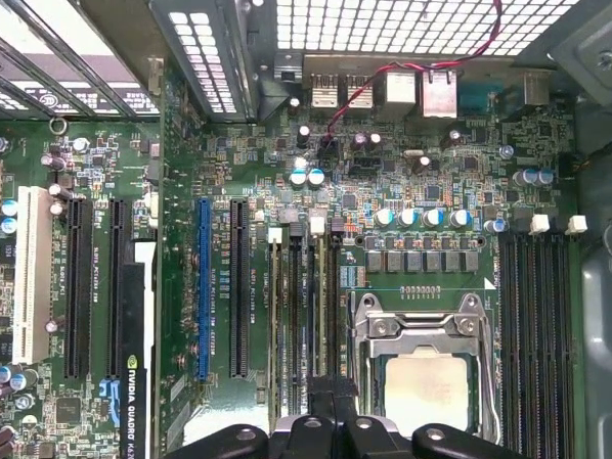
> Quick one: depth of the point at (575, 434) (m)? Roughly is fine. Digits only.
0.21
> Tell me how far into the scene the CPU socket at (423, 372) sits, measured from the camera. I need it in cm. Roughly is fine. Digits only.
21
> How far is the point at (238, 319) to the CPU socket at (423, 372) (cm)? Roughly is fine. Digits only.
10
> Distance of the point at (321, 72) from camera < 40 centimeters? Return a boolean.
true
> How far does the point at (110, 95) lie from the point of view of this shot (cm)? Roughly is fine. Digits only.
19
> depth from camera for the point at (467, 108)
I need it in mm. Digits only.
221
